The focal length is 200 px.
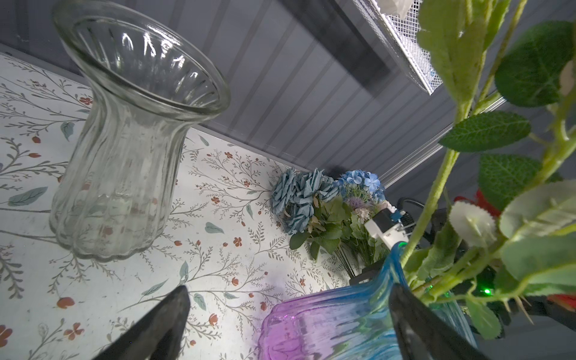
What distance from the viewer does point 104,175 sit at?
0.157 meters

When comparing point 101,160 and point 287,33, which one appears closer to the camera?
point 101,160

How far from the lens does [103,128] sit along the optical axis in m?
0.139

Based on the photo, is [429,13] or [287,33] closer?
[429,13]

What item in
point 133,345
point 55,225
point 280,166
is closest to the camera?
point 133,345

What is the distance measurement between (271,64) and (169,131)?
1.112 ft

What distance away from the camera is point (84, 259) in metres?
0.213

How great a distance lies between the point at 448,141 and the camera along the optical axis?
138 mm

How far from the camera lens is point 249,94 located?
457 millimetres

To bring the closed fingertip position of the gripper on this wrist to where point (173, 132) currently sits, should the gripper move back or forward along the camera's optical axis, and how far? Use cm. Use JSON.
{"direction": "forward", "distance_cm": 5.6}

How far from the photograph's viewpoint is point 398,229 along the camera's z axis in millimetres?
365

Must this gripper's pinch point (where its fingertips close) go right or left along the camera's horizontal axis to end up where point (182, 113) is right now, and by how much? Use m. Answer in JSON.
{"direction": "left", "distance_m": 0.064}

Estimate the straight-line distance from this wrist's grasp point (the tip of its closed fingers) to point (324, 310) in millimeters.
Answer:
145

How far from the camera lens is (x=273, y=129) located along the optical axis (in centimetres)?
54.5

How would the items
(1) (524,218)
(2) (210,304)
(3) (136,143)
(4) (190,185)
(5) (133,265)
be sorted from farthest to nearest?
(4) (190,185), (2) (210,304), (5) (133,265), (3) (136,143), (1) (524,218)

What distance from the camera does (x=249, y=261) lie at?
334mm

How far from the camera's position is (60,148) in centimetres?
25.8

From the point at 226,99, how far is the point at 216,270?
0.761 ft

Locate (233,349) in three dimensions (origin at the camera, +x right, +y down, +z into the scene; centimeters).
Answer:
(-6.9, 19.6, 25.0)

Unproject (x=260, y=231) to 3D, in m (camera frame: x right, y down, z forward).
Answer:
(-0.054, 0.092, 0.385)

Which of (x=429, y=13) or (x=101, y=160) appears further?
(x=101, y=160)

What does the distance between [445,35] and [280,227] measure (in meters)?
0.367

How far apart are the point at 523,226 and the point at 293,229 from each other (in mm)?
344

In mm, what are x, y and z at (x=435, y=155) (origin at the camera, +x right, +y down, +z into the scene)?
(535, -83, 735)

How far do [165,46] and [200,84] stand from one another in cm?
3.5

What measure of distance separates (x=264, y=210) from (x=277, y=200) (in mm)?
41

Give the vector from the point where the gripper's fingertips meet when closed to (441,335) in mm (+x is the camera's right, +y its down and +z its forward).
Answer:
(48, -6, -32)
